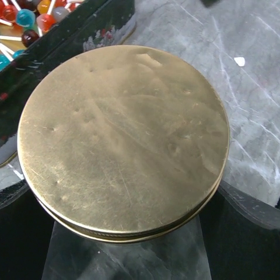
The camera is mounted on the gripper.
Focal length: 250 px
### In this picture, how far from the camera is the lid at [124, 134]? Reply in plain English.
0.092 metres from the camera.

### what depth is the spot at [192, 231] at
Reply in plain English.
0.142 metres.

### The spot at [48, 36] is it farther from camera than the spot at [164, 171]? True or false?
True.

